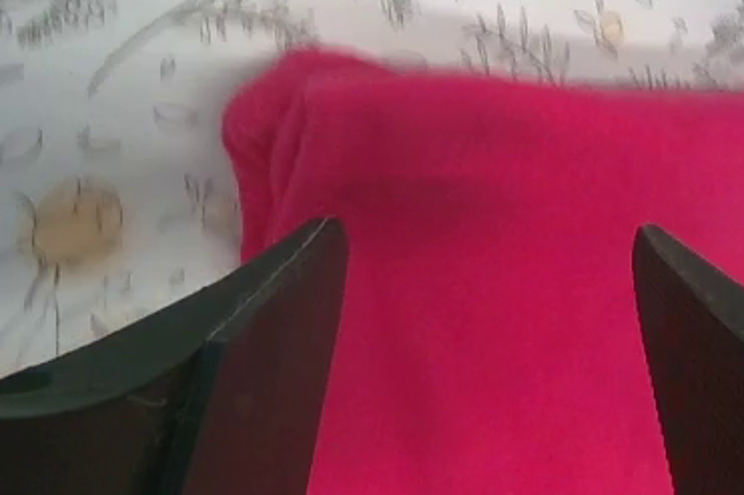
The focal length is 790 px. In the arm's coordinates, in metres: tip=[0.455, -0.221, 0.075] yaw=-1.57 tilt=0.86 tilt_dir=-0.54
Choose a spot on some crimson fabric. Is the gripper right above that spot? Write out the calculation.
Crimson fabric: pixel (490, 479)
Where the gripper would land: (404, 201)
Gap right in the picture ≈ 0.025 m
Gap up in the picture ≈ -0.080 m
Picture right, in the arm's axes = (cos(yaw), sin(yaw)) = (cos(-1.57), sin(-1.57)) = (0.001, -1.000)
Picture up, in the arm's axes = (-sin(yaw), cos(yaw)) = (1.000, 0.001)
Move = gap right × picture right + gap up × picture up = 0.025 × (0.001, -1.000) + (-0.080) × (1.000, 0.001) = (-0.080, -0.025) m
Goal = tip + move = (0.455, -0.221) + (-0.080, -0.025) = (0.375, -0.246) m
Length of the move = √((-0.080)² + (-0.025)²) = 0.084 m
Lined up (within 0.02 m)? 0.084 ≥ 0.02, so no
